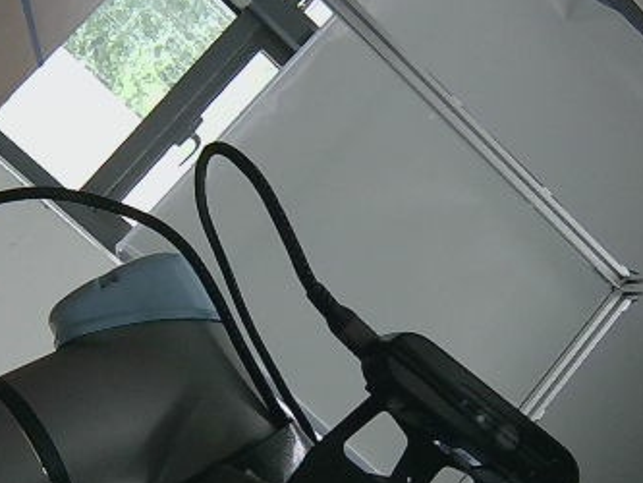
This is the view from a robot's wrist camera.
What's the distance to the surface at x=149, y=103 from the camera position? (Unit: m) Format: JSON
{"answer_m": 2.810}
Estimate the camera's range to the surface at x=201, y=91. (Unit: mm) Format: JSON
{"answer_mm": 2828}
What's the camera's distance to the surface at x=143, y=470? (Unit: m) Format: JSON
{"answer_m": 0.424}
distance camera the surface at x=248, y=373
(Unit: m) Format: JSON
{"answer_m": 0.461}
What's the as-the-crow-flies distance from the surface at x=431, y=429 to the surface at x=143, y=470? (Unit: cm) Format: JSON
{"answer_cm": 15.1}
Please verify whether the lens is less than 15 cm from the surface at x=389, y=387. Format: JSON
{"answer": false}
